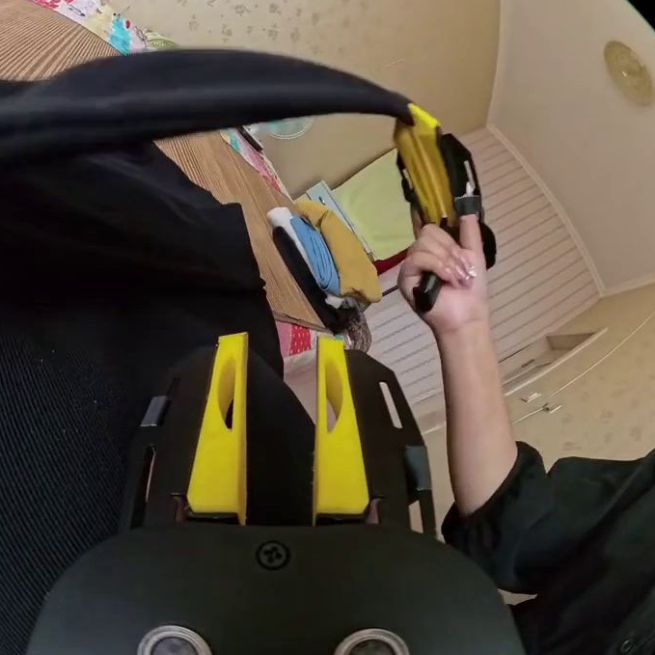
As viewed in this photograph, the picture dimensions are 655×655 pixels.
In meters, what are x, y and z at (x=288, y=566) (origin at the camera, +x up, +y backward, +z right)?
(-0.047, -0.041, -0.006)

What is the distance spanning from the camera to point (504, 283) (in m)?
2.580

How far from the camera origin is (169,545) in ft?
0.128

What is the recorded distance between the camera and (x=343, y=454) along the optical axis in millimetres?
74

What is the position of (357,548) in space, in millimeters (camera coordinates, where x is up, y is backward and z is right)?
(-45, -46, 8)

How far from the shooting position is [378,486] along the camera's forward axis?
6.6 centimetres

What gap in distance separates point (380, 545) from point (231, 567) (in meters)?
0.031

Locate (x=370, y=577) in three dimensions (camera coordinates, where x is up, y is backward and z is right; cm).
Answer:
(-4.9, -4.1, 1.1)

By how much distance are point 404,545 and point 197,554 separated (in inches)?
1.74

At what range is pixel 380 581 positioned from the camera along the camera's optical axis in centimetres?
4.0

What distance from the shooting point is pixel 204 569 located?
1.45 inches

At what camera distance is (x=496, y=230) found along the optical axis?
2608mm

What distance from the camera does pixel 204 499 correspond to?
5.6cm

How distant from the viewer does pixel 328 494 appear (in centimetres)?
6.3
